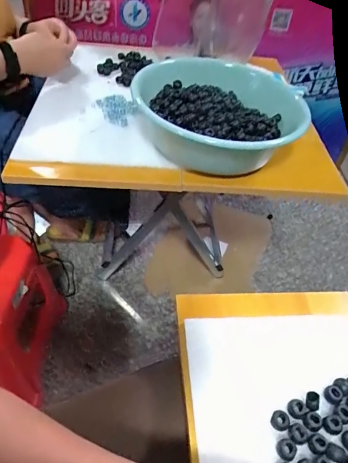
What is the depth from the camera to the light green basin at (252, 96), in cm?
68.3
